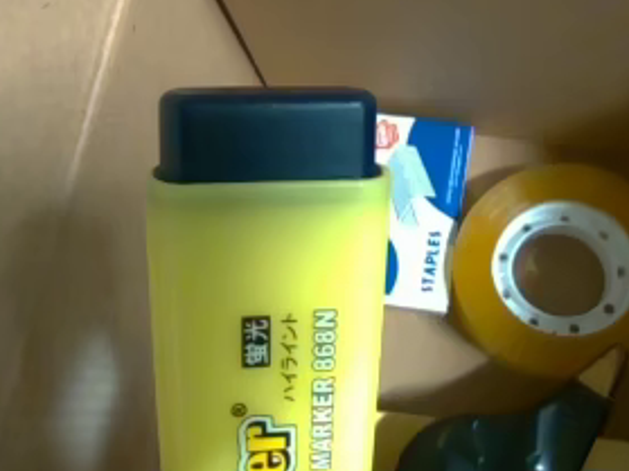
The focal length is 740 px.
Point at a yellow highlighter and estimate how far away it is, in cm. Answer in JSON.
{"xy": [267, 206], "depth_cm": 7.1}
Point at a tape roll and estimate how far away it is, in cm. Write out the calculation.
Location: (562, 203)
Opposite edges: (569, 165), (569, 375)
Apparent span = 375 - 165 = 210 px
Actual span ≈ 5.5 cm
Distance from the camera = focal length · actual span / apparent span = 740 · 5.5 / 210 = 19.4 cm
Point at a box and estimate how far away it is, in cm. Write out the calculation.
Location: (422, 147)
Opposite edges: (399, 305), (426, 120)
Apparent span = √((426 - 399)² + (305 - 120)²) = 187 px
Actual span ≈ 5.2 cm
Distance from the camera = focal length · actual span / apparent span = 740 · 5.2 / 187 = 20.6 cm
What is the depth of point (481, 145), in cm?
21.0
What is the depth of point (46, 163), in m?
0.136
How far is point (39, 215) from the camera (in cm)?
13.4
